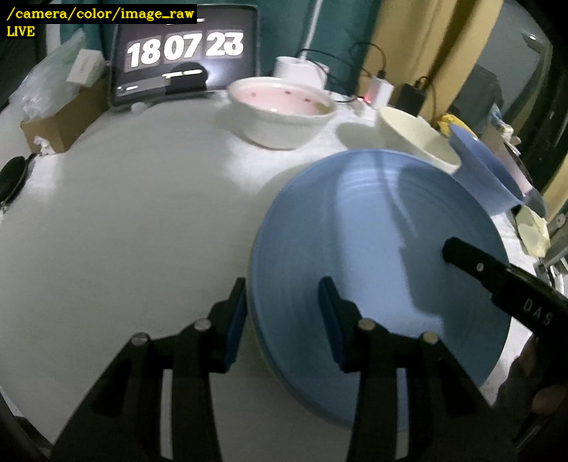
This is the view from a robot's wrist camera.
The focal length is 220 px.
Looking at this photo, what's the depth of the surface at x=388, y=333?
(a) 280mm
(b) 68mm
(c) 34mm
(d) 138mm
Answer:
b
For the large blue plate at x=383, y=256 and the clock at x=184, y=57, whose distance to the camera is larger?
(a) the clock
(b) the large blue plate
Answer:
a
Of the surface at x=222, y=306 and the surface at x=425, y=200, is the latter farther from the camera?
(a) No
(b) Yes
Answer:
b
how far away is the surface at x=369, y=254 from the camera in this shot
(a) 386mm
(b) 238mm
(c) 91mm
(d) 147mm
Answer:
d
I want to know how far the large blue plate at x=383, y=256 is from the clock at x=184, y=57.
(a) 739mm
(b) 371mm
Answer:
b
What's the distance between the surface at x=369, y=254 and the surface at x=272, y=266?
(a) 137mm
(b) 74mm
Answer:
b
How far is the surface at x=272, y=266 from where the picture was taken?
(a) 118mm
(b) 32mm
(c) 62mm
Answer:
a
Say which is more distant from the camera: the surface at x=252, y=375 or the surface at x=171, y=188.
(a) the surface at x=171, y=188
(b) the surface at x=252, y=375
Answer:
a
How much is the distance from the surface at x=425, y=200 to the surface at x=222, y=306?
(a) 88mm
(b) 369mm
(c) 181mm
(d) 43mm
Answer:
c
